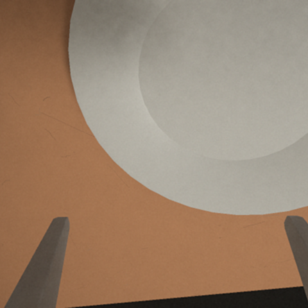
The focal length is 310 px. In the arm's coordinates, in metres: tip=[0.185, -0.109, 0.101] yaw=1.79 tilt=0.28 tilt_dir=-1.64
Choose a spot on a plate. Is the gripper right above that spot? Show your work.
Plate: at (219, 98)
Going straight down, the gripper lands at: (212, 81)
Error right in the picture ≈ 0.007 m
Error up in the picture ≈ -0.012 m
Picture right, in the arm's axes = (cos(yaw), sin(yaw)) = (cos(1.79), sin(1.79)) = (-0.217, 0.976)
Picture up, in the arm's axes = (-sin(yaw), cos(yaw)) = (-0.976, -0.217)
Move = error right * picture right + error up * picture up = 0.007 * (-0.217, 0.976) + (-0.012) * (-0.976, -0.217) = (0.010, 0.009) m
Target = tip + move = (0.185, -0.109) + (0.010, 0.009) = (0.195, -0.100) m
Length of the move = sqrt(0.010^2 + 0.009^2) = 0.013 m
Lined up (within 0.02 m)? 0.013 < 0.02, so yes
